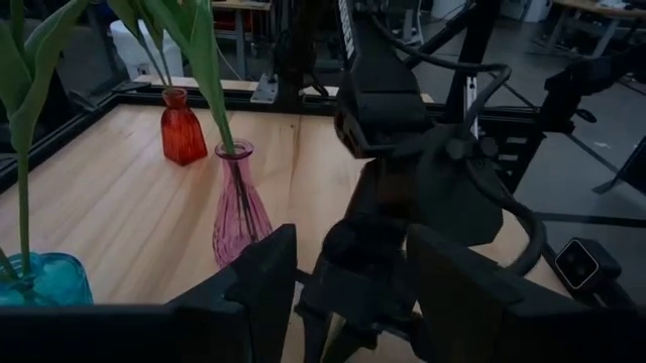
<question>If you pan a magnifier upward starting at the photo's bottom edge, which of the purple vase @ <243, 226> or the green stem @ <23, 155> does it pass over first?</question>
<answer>the purple vase</answer>
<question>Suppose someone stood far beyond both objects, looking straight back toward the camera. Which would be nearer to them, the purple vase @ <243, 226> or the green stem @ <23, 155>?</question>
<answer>the purple vase</answer>
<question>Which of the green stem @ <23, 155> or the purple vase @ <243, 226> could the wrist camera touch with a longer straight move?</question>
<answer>the purple vase</answer>
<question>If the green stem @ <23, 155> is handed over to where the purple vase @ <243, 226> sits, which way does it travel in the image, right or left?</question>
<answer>right</answer>
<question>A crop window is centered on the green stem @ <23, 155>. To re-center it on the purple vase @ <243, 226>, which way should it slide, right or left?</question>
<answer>right</answer>
